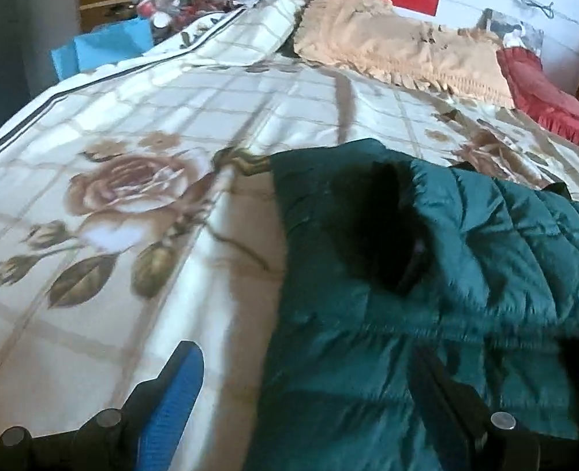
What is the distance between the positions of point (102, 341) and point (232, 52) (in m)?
0.81

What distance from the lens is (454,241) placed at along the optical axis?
0.627 ft

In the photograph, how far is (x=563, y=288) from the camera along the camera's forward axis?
0.585 ft

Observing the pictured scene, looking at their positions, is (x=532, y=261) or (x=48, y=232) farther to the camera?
(x=48, y=232)

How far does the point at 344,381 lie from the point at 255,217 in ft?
0.59

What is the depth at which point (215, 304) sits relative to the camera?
241 millimetres

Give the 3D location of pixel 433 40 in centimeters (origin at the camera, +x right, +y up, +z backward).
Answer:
(42.2, 59.4, -89.3)

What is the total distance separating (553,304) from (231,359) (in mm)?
207

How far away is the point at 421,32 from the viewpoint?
35.78 inches

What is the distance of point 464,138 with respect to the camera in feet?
1.69

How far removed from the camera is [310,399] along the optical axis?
16.8cm

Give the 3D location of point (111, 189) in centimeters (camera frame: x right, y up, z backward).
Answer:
(-18.7, 5.1, -33.9)

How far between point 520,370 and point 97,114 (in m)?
0.58

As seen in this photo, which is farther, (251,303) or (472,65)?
(472,65)

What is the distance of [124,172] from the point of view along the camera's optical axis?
0.36 meters

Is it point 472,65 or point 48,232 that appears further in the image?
point 472,65

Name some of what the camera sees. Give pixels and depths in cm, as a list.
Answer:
- dark green quilted jacket (481, 324): 19.1 cm
- cream floral cover (89, 243): 27.9 cm

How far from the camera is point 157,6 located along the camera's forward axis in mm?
917
